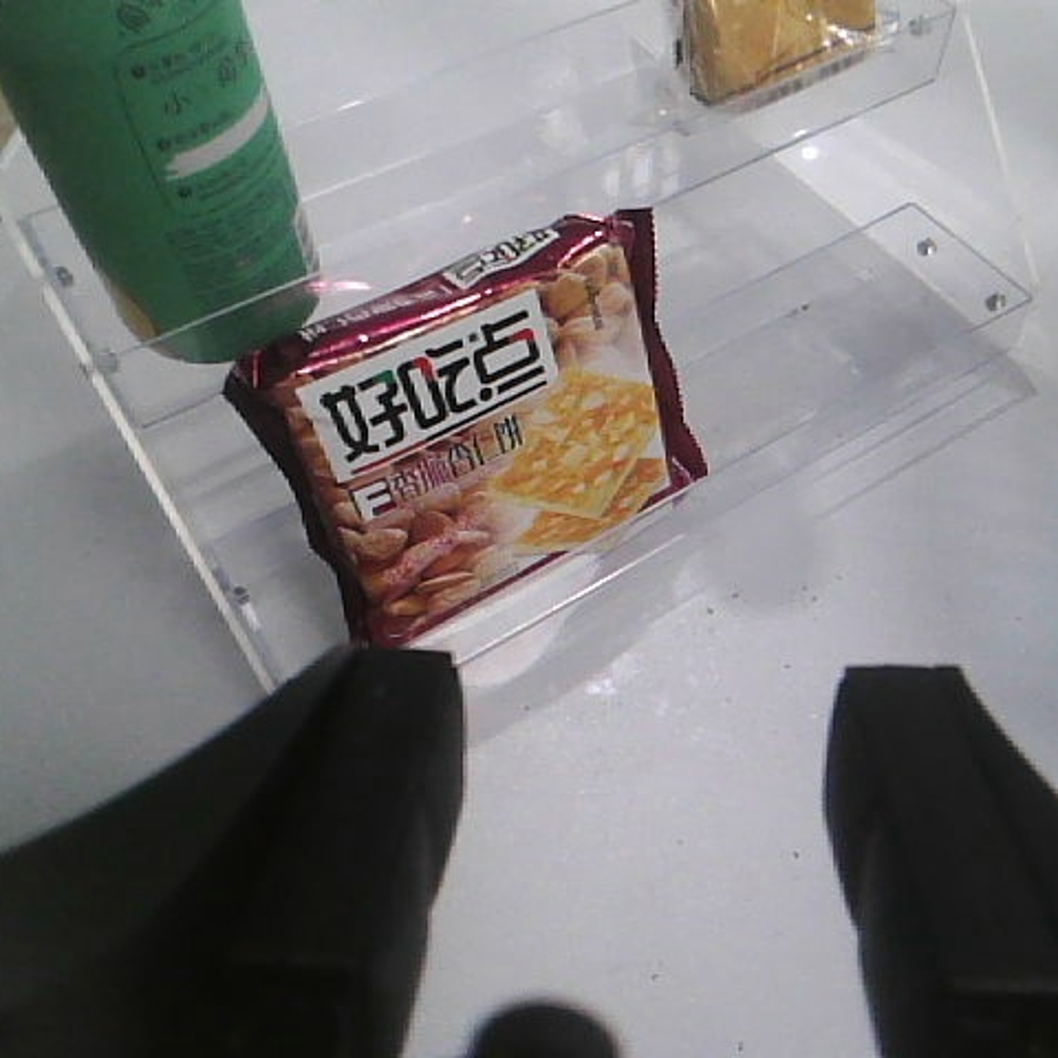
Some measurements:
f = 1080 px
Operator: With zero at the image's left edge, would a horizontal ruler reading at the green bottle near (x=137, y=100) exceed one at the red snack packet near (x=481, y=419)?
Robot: no
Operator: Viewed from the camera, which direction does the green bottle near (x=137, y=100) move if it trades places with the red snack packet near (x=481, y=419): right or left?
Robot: right
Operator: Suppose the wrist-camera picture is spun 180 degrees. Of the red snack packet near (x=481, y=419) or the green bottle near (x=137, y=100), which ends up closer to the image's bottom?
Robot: the green bottle
